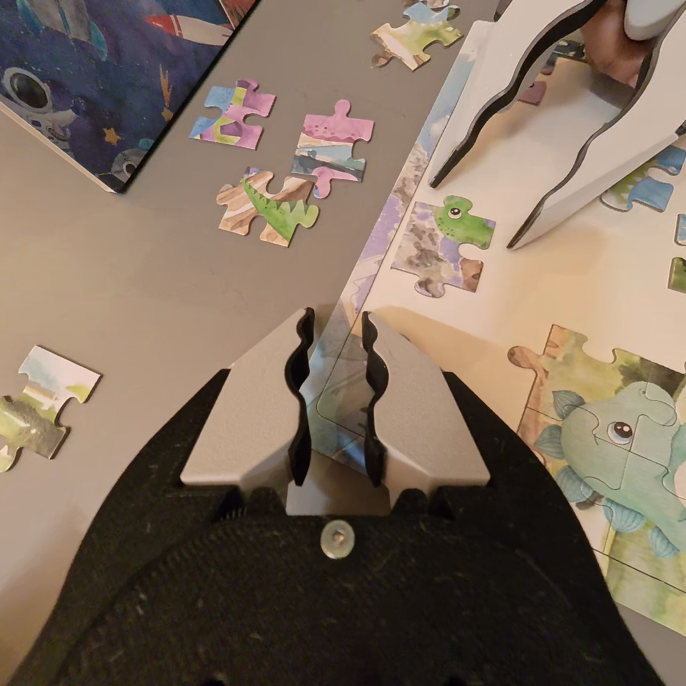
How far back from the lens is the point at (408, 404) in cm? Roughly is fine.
8
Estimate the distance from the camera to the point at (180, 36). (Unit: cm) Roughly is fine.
18
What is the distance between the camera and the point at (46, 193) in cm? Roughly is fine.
19
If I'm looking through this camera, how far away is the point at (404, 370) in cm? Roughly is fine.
10
